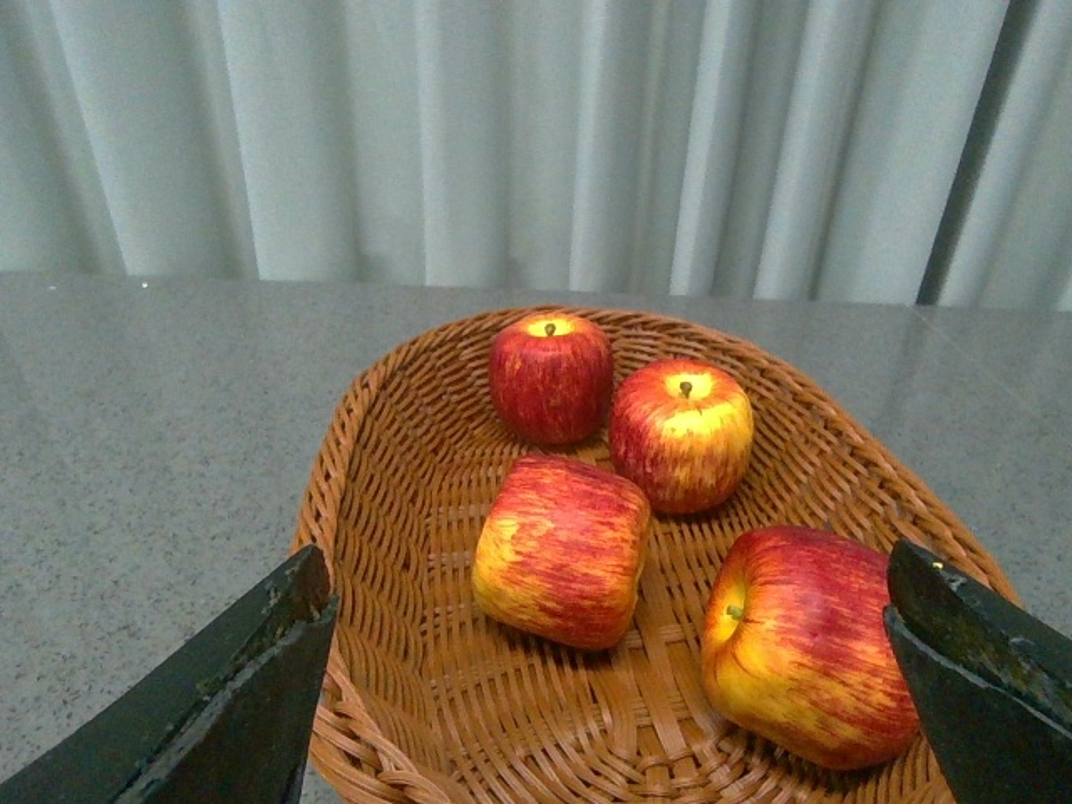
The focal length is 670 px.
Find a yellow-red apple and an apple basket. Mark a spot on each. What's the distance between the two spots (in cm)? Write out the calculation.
Yellow-red apple: pixel (679, 436), depth ≈ 29.8 cm
Apple basket: pixel (448, 704), depth ≈ 23.7 cm
Offset across the image ≈ 13.3 cm
Depth offset = 29.8 − 23.7 = 6.1 cm
Total distance = √(offset across the image² + depth offset²) = √(13.3² + 6.1²) = 14.6 cm
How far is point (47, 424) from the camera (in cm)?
42.5
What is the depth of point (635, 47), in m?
0.565
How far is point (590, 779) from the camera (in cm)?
21.3
